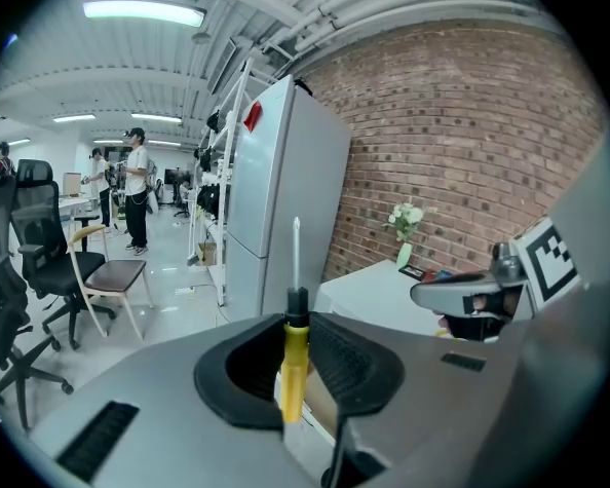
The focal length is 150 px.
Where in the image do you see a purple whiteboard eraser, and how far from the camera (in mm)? not in frame
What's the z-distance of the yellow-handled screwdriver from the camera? ~104mm
